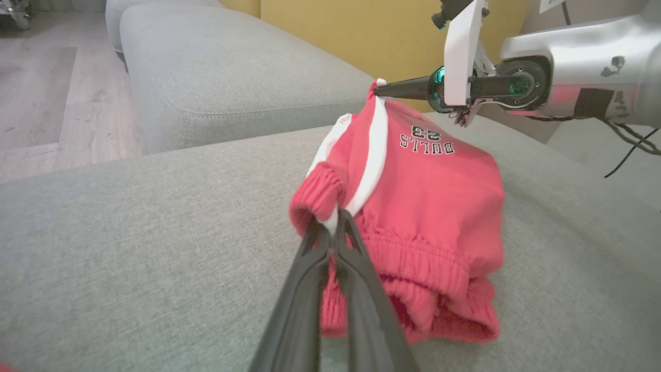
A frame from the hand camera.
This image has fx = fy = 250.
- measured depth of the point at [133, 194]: 190mm
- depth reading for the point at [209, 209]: 186mm
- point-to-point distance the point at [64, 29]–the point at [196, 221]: 2569mm
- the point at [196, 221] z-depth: 174mm
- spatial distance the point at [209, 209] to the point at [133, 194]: 63mm
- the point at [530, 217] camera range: 251mm
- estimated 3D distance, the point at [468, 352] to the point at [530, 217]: 180mm
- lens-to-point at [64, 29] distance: 1619mm
